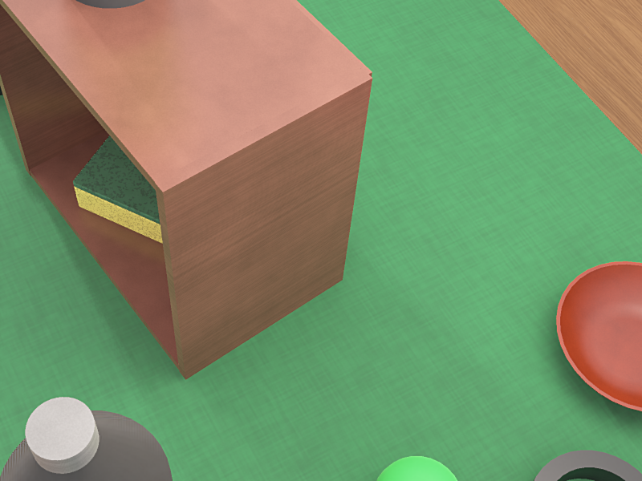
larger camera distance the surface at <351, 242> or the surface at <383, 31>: the surface at <383, 31>
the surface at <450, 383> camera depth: 804 mm
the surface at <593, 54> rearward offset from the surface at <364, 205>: 1470 mm
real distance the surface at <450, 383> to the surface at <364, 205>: 189 mm
